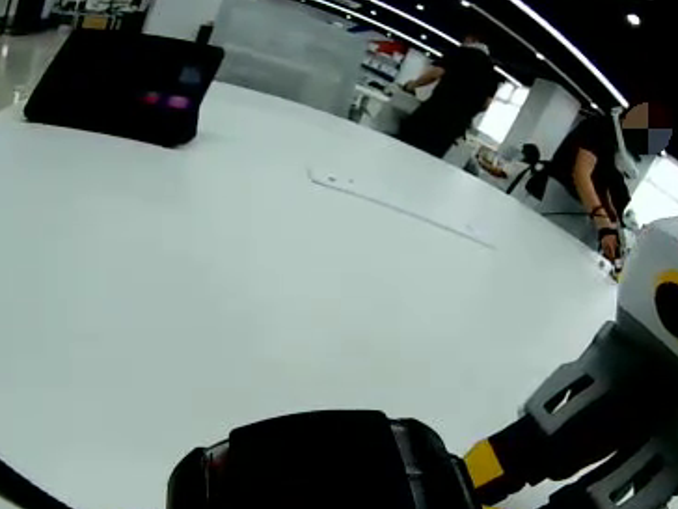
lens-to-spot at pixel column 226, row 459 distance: 7.5 centimeters
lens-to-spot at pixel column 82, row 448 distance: 12.1 centimeters
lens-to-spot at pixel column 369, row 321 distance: 28.2 centimeters
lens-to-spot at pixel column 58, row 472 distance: 10.7 centimeters
